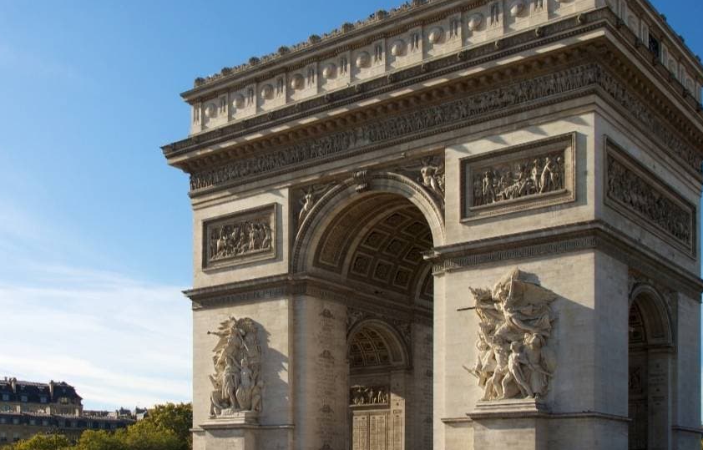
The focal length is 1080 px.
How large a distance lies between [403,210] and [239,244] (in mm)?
6393

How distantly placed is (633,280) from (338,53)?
1298cm

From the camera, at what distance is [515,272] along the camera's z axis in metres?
32.0

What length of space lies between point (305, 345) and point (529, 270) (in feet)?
30.8

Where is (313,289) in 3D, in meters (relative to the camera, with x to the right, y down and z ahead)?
(-1.35, 2.28, 38.26)

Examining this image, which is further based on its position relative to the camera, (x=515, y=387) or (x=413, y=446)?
(x=413, y=446)

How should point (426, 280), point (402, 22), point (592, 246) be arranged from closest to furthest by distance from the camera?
point (592, 246) → point (402, 22) → point (426, 280)

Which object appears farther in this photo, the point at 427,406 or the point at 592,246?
the point at 427,406

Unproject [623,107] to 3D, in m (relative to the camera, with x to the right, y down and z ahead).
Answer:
(8.34, -3.61, 33.24)

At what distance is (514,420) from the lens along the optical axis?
102ft

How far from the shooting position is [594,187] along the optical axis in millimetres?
31106

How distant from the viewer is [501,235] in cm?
3281

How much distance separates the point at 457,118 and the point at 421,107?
5.08 feet

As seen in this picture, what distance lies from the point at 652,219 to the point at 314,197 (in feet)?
38.0

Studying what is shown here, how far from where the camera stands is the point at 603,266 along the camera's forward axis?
31.3m

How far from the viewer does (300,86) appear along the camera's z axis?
39341mm

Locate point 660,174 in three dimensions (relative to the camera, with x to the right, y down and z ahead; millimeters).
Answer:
(10240, -1686, 35836)

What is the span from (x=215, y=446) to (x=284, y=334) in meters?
4.85

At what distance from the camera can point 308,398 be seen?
37.6 meters

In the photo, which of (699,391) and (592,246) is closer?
(592,246)

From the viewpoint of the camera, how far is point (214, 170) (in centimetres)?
4173

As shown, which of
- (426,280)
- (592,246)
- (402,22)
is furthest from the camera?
(426,280)

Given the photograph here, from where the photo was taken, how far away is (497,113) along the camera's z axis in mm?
33592
